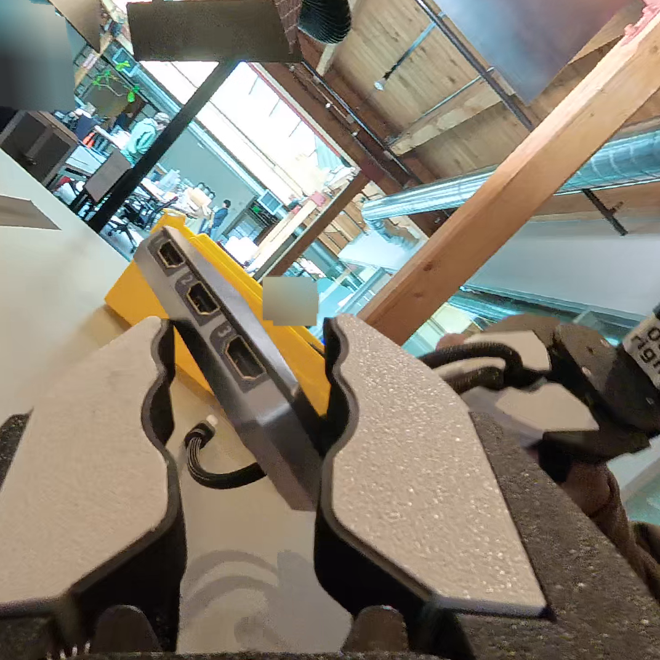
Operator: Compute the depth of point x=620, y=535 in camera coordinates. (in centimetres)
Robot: Approximately 35.8 centimetres.
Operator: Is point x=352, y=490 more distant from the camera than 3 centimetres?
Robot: Yes.
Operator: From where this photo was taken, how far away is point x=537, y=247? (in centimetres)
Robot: 455.3 centimetres.
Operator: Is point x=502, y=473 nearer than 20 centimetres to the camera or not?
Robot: Yes.
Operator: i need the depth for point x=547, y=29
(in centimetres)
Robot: Maybe 208.0 centimetres.
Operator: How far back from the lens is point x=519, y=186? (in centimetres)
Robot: 193.7 centimetres.
